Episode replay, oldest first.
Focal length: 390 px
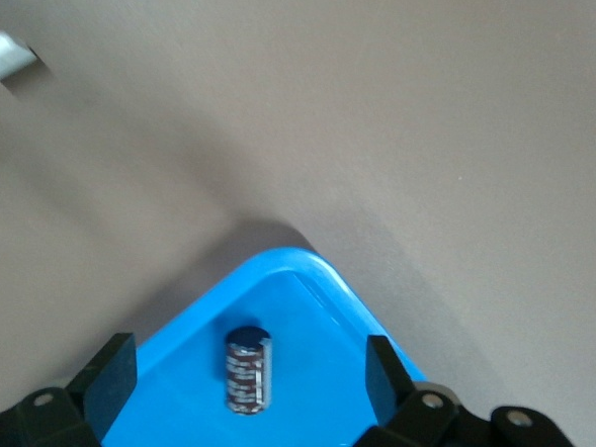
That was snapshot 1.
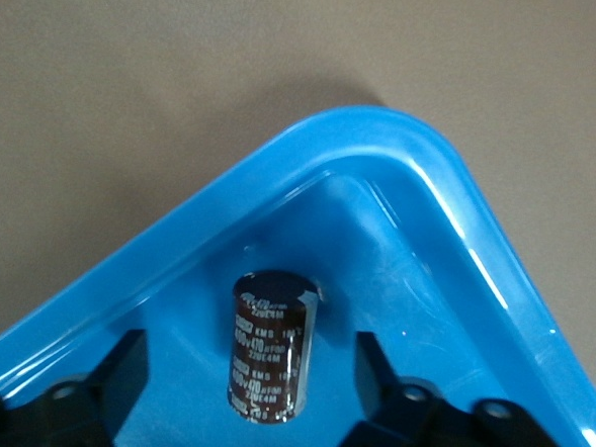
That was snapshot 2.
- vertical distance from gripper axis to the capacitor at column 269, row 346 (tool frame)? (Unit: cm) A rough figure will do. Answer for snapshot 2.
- up by 2 centimeters
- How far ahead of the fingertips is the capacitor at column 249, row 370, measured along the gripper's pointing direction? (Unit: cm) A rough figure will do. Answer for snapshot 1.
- about 7 centimeters
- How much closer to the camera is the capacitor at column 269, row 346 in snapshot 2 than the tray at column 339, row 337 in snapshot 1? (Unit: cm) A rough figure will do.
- 14 centimeters
